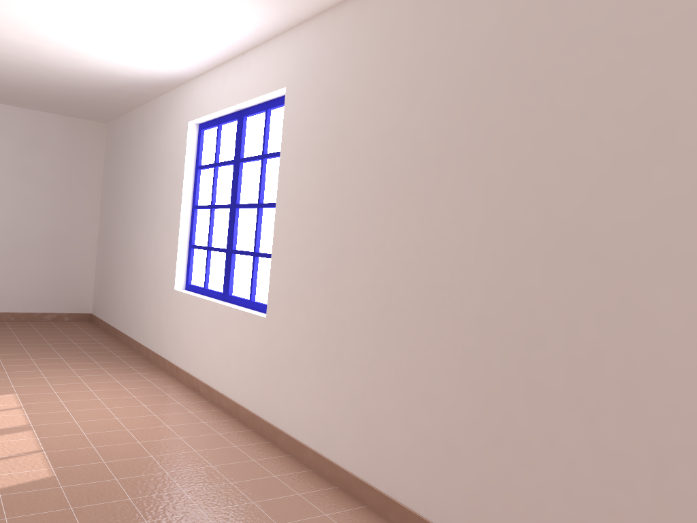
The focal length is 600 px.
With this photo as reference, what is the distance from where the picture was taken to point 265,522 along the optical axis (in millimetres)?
2534

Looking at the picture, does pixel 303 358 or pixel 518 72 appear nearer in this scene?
pixel 518 72

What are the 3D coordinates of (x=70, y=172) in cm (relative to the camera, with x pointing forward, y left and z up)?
(738, 340, 109)

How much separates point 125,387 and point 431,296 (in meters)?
2.94

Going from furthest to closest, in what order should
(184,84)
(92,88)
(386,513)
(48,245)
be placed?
(48,245)
(92,88)
(184,84)
(386,513)

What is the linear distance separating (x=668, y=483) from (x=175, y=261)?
426cm

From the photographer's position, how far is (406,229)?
8.86 feet

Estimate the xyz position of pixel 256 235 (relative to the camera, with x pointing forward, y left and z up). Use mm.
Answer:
(4151, 634, 176)

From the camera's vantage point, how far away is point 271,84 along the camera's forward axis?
389 centimetres

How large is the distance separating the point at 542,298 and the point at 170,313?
3833 mm

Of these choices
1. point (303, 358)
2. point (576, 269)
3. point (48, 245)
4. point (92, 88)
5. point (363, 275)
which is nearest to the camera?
point (576, 269)

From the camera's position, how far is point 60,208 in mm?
7347

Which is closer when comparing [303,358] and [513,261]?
[513,261]

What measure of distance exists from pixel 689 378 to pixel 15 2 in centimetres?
406

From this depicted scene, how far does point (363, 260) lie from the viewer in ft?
9.68

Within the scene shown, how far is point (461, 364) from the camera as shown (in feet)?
7.79

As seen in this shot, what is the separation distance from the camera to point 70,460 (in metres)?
3.03

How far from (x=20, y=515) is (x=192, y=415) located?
5.20 ft

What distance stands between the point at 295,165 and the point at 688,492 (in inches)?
102

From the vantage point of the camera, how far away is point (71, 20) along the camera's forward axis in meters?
3.90

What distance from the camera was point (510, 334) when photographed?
2.19 m

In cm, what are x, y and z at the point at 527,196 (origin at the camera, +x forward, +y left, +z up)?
(216, -64, 23)

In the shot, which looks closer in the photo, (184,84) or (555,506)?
(555,506)
